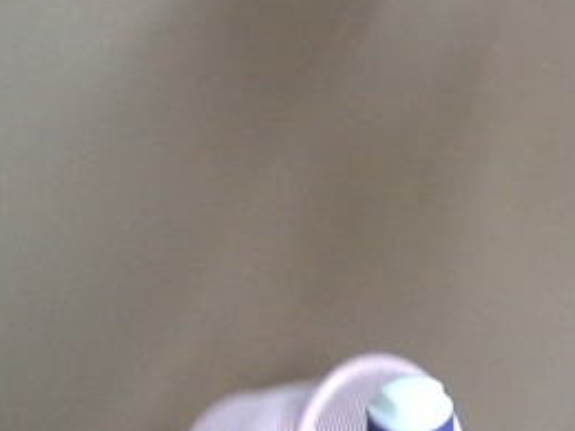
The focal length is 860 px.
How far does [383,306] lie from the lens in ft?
1.61

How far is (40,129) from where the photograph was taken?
0.41 meters

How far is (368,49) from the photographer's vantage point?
0.54 m

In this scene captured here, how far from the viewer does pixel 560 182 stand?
62.8 cm

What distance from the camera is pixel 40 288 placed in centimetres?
38.6

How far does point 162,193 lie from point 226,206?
0.04m

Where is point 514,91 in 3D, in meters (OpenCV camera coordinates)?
(0.169, -0.093, 0.623)

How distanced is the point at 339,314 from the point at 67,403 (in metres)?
0.15

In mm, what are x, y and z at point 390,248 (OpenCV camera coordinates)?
(61, 20, 506)

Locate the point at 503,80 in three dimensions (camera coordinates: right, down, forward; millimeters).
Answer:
(160, -100, 618)

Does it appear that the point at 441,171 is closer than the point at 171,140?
No

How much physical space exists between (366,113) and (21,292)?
23.2 cm

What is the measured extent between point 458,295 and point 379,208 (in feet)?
0.26

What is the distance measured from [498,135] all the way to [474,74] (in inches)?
1.89

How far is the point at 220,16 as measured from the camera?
1.571 feet

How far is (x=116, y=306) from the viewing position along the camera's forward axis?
1.318ft

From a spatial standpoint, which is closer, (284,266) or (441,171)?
(284,266)

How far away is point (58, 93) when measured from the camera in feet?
1.36

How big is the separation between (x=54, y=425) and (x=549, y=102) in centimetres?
44.0

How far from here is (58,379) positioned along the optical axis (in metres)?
0.38
